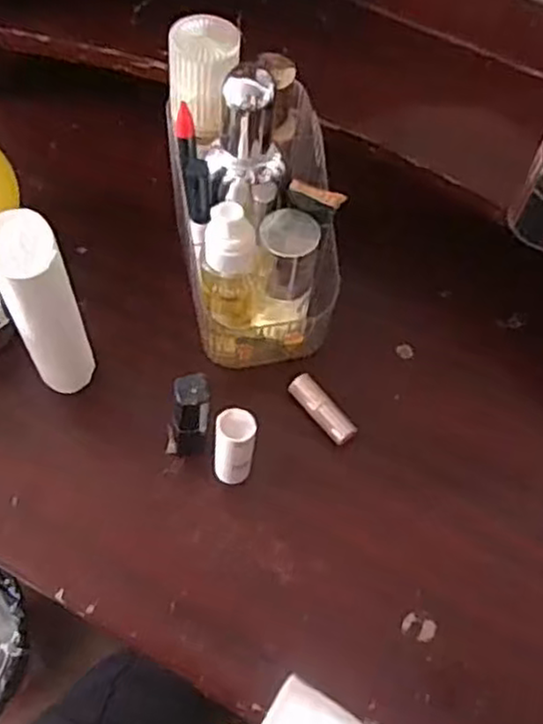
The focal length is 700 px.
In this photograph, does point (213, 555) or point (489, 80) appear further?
point (489, 80)

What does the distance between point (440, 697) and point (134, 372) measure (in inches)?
11.14

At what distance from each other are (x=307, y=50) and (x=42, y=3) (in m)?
0.20

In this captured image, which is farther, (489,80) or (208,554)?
(489,80)

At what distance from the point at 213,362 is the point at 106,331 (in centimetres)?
8.5

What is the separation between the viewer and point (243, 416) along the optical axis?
1.290 feet

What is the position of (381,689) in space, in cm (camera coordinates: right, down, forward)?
(6.4, 19.5, 39.9)

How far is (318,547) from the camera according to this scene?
0.43 meters

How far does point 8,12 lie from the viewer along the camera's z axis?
520mm

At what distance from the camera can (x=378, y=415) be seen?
0.48 meters

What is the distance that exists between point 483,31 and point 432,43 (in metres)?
0.04

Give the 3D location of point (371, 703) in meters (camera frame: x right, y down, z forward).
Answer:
(0.058, 0.202, 0.395)

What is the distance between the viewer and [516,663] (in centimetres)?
41.1

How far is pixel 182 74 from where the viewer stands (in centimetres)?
42.1

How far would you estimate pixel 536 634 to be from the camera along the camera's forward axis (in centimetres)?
42.0

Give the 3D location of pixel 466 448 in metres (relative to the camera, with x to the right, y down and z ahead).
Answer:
(0.131, 0.062, 0.476)

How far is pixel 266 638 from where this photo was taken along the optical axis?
0.41 m

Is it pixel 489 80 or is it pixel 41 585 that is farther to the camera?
pixel 489 80

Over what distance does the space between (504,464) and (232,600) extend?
0.671 feet

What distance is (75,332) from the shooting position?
436mm

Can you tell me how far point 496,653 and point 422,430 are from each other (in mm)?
148
